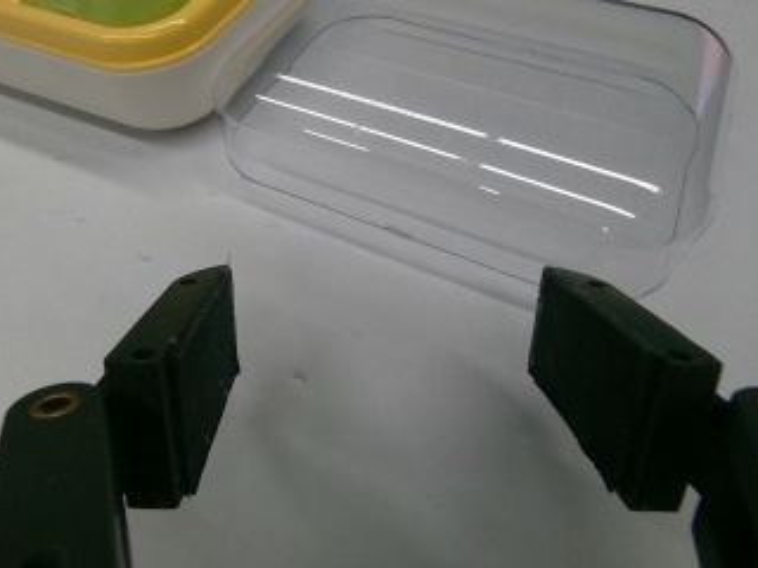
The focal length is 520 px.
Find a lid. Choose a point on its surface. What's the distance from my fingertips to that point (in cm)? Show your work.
Where the fingertips would meet: at (381, 313), depth: about 11.2 cm
Lid: at (493, 133), depth: about 15.7 cm
Forward = object depth - fingertip depth = 15.7 - 11.2 = 4.5 cm
Right of the fingertips: about 3.8 cm
Down from the fingertips: about -5.3 cm
Distance = sqrt(forward^2 + right^2 + down^2) = sqrt(4.5^2 + 3.8^2 + (-5.3)^2) = 7.9 cm
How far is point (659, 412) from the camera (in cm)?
6.7
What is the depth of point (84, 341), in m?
0.124
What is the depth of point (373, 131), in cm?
16.0
